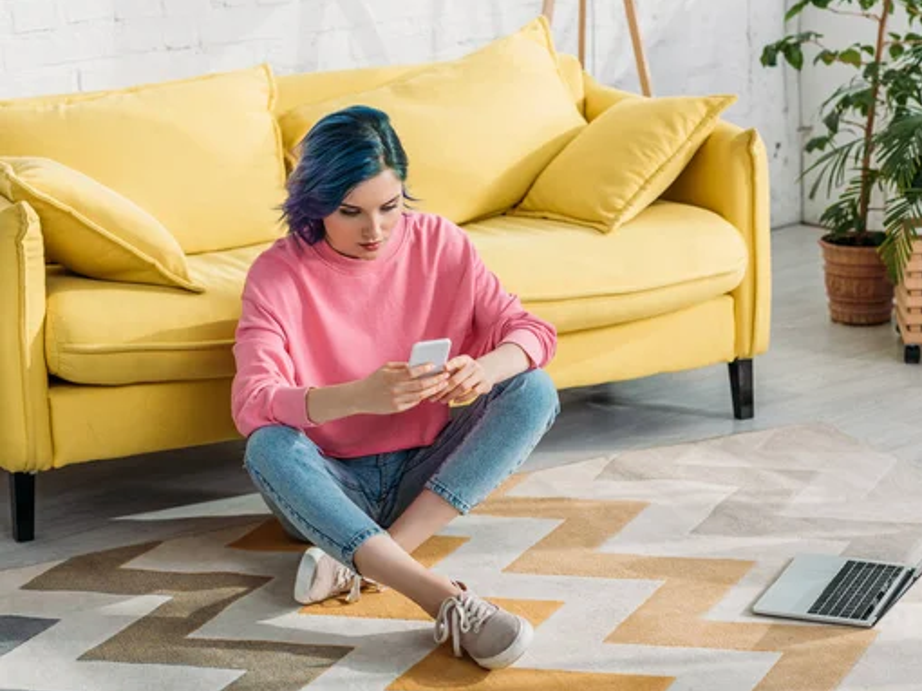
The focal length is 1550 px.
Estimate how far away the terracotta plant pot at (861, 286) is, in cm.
414.1
